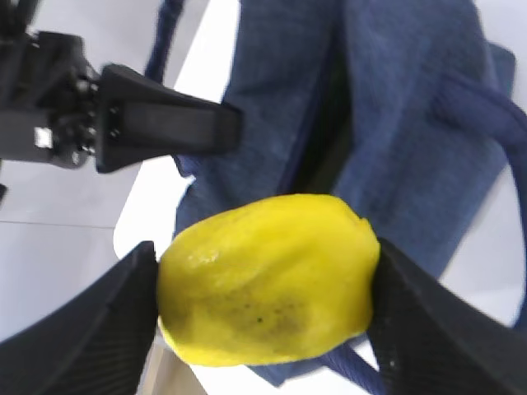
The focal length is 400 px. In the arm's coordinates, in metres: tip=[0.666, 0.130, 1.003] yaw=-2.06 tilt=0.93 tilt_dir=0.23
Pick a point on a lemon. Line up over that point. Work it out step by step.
Lemon: pixel (268, 280)
Where the gripper would land: (261, 267)
Error right in the picture ≈ 0.015 m
Error up in the picture ≈ -0.003 m
Picture right, in the arm's axes = (cos(yaw), sin(yaw)) = (cos(-2.06), sin(-2.06)) = (-0.470, -0.883)
Picture up, in the arm's axes = (-sin(yaw), cos(yaw)) = (0.883, -0.470)
Move = error right × picture right + error up × picture up = 0.015 × (-0.470, -0.883) + (-0.003) × (0.883, -0.470) = (-0.010, -0.012) m
Target = tip + move = (0.666, 0.130) + (-0.010, -0.012) = (0.656, 0.118) m
Distance to move = √((-0.010)² + (-0.012)²) = 0.016 m
Lined up to begin with (within 0.02 m)? 0.016 < 0.02, so yes
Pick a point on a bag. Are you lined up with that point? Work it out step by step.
Bag: pixel (388, 123)
Where the gripper would land: (261, 267)
Error right in the picture ≈ 0.016 m
Error up in the picture ≈ 0.062 m
Picture right, in the arm's axes = (cos(yaw), sin(yaw)) = (cos(-2.06), sin(-2.06)) = (-0.470, -0.883)
Picture up, in the arm's axes = (-sin(yaw), cos(yaw)) = (0.883, -0.470)
Move = error right × picture right + error up × picture up = 0.016 × (-0.470, -0.883) + 0.062 × (0.883, -0.470) = (0.047, -0.043) m
Target = tip + move = (0.666, 0.130) + (0.047, -0.043) = (0.713, 0.087) m
Distance to move = √(0.047² + (-0.043)²) = 0.064 m
Lined up (within 0.02 m)? 0.064 ≥ 0.02, so no
